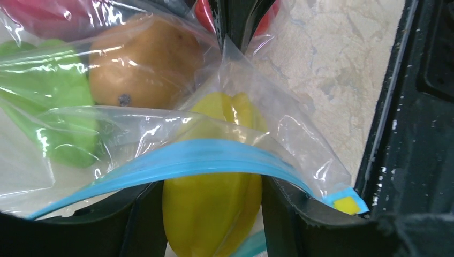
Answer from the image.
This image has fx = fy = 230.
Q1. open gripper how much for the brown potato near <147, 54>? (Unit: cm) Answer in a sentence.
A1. The breadth of the brown potato near <147, 54> is about 6.6 cm.

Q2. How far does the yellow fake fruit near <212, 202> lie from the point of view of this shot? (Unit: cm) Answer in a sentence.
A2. The yellow fake fruit near <212, 202> is at a depth of 10.6 cm.

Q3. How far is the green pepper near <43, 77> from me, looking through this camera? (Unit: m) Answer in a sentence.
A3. Along the camera's viewing axis, the green pepper near <43, 77> is 0.127 m out.

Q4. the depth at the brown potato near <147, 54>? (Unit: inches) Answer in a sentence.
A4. The brown potato near <147, 54> lies at roughly 5.0 in from the camera.

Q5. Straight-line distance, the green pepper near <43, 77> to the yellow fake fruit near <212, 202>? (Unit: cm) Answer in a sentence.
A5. The green pepper near <43, 77> and the yellow fake fruit near <212, 202> are 11.6 cm apart.

